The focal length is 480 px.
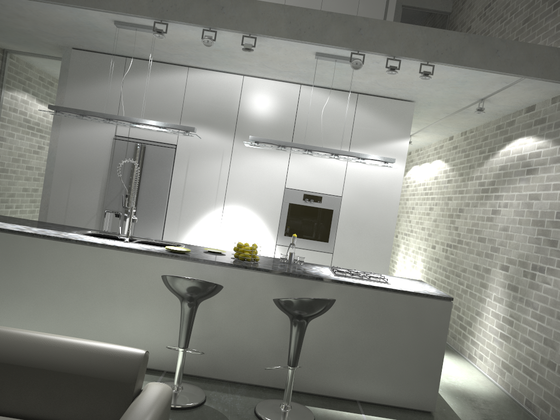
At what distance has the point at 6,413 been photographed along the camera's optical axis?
224 centimetres

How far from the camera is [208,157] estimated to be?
5871 mm

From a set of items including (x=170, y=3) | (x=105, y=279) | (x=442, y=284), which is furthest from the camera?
(x=442, y=284)

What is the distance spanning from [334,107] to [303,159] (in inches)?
29.2

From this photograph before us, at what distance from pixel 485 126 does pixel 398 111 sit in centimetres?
140

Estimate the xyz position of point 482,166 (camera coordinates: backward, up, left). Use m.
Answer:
(-6.31, 0.57, -2.64)

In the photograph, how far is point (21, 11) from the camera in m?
4.75

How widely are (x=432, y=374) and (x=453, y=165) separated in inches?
165

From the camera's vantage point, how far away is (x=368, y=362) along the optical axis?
13.1 ft

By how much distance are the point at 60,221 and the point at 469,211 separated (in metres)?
5.24

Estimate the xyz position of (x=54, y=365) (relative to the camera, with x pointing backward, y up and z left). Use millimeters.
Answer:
(-2300, -735, 1070)

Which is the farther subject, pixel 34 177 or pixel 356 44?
pixel 34 177

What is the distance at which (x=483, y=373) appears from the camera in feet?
17.6

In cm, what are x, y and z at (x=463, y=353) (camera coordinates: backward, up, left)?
(-601, -177, -227)

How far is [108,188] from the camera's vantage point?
5.84 meters

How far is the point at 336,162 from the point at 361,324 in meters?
2.41

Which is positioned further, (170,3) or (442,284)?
(442,284)

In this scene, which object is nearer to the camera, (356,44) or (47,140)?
(356,44)

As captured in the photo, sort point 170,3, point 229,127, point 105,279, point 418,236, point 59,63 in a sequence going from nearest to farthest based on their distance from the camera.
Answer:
1. point 105,279
2. point 170,3
3. point 229,127
4. point 59,63
5. point 418,236

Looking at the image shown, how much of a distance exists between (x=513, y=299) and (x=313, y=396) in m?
2.44

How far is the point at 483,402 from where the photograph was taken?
4489mm

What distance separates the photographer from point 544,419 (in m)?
4.17

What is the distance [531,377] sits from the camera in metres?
4.46
